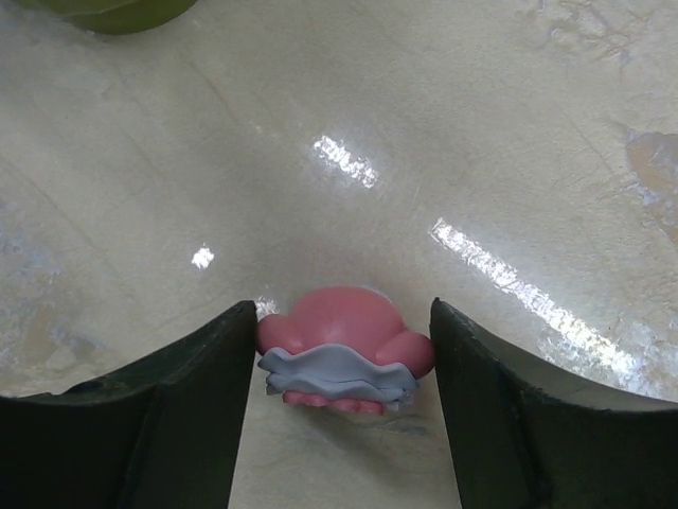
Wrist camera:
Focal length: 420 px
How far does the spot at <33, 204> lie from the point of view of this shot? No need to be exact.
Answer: Around 19 cm
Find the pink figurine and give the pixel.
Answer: <344, 334>
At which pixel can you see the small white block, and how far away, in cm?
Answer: Small white block not found
